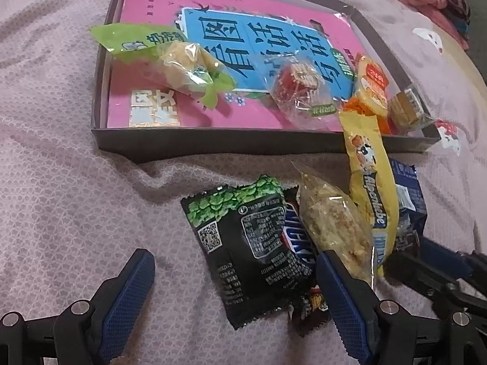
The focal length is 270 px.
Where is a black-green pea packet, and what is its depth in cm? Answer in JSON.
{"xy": [259, 274], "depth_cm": 11.5}
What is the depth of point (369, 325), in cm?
6.6
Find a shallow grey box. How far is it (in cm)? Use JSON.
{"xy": [141, 145], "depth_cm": 12.6}
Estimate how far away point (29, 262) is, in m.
0.098
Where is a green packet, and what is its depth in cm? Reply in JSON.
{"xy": [179, 65], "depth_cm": 14.7}
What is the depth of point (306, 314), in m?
0.124
